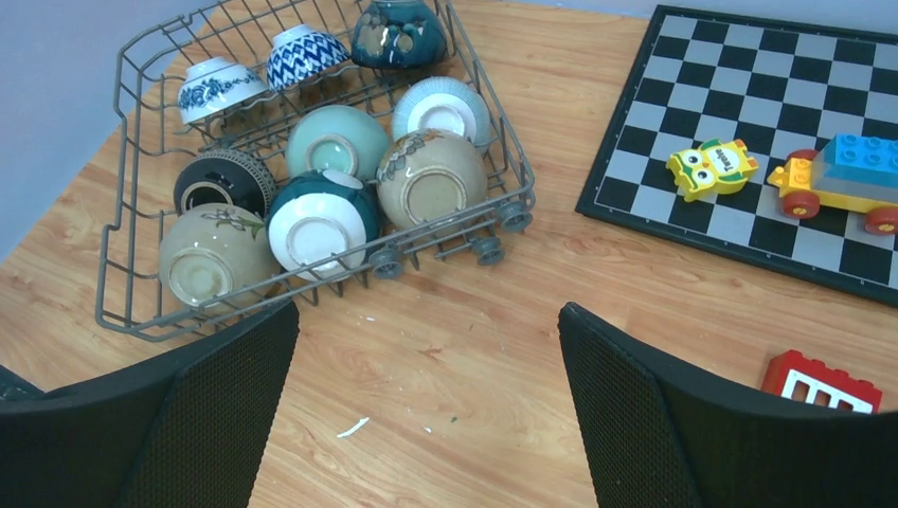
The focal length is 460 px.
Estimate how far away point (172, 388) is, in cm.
8.2
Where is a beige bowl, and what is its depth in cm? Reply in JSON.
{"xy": [431, 171], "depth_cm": 40.7}
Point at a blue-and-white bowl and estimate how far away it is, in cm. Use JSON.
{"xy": [307, 52], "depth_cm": 53.5}
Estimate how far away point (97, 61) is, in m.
0.68
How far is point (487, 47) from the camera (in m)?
0.61
